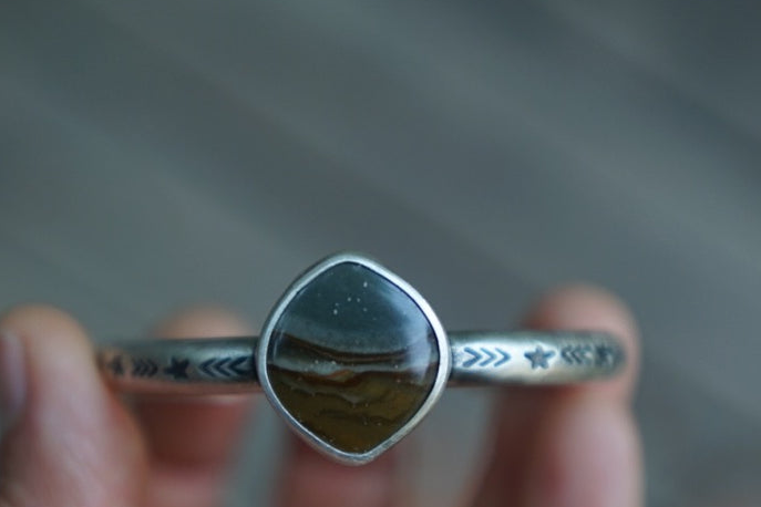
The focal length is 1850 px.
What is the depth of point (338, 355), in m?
0.203
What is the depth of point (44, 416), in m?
0.211
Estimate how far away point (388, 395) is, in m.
0.203
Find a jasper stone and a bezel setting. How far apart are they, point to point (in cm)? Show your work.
Jasper stone: at (352, 357), depth ≈ 20.3 cm
Bezel setting: at (337, 312), depth ≈ 20.4 cm
Gap in the image plane ≈ 0.5 cm
Depth gap = 20.4 − 20.3 = 0.1 cm
Distance = √(gap in the image plane² + depth gap²) = √(0.5² + 0.1²) = 0.5 cm
